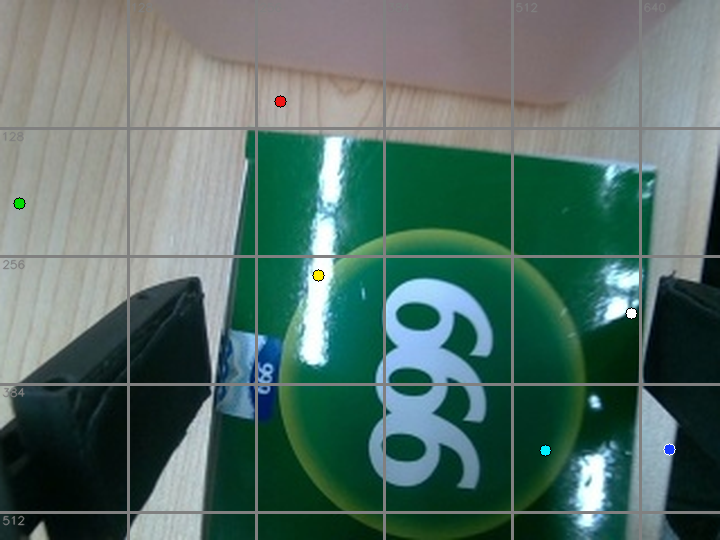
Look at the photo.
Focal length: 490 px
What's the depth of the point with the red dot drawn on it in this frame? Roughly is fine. 170 millimeters
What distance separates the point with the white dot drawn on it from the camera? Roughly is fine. 84 millimeters
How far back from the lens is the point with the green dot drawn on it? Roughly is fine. 175 millimeters
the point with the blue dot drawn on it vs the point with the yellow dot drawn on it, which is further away The point with the blue dot drawn on it
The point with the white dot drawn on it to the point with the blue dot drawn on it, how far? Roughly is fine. 100 millimeters
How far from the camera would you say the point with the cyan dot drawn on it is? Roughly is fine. 84 millimeters
